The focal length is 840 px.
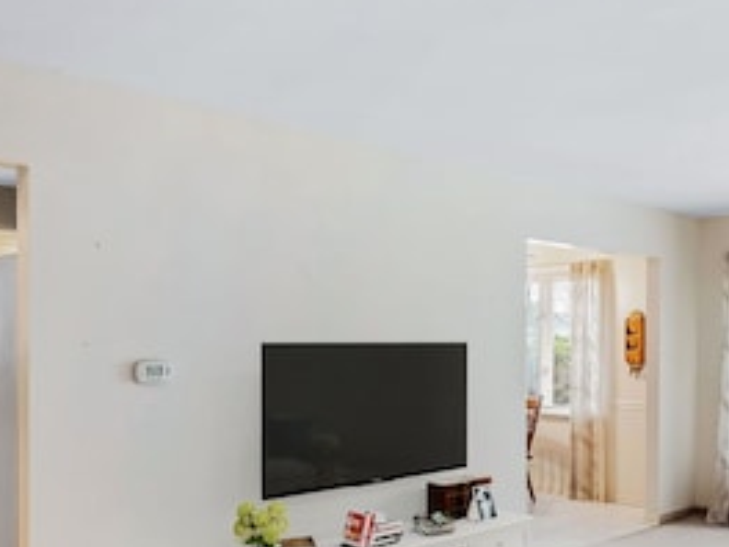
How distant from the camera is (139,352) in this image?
3878 millimetres

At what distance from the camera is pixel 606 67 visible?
3.24 metres

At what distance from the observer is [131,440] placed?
3825mm

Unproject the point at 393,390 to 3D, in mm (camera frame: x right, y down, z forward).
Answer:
(173, 638, 4583)

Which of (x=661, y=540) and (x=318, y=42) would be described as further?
(x=661, y=540)

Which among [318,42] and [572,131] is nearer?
[318,42]

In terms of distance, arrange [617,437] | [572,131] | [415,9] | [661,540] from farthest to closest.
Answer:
[617,437]
[661,540]
[572,131]
[415,9]

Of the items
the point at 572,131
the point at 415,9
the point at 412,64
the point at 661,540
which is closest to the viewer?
the point at 415,9

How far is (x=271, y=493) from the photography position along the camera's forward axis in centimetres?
415

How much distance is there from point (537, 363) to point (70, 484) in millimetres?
5277

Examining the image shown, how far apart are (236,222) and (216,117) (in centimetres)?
47

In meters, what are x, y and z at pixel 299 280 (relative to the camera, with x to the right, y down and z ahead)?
(-0.29, 0.05, 4.38)

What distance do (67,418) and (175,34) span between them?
1560 mm

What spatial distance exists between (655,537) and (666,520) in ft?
1.61

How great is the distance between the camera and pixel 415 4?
280cm

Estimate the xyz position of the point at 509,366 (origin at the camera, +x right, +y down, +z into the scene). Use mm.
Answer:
(914, 579, 5194)

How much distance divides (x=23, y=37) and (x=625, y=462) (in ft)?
18.1

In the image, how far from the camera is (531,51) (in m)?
3.13

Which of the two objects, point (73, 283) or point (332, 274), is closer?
point (73, 283)

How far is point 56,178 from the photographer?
3.73 metres

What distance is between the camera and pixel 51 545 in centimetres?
360

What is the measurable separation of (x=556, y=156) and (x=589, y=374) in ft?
10.5

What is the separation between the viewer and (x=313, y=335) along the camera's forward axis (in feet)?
14.5
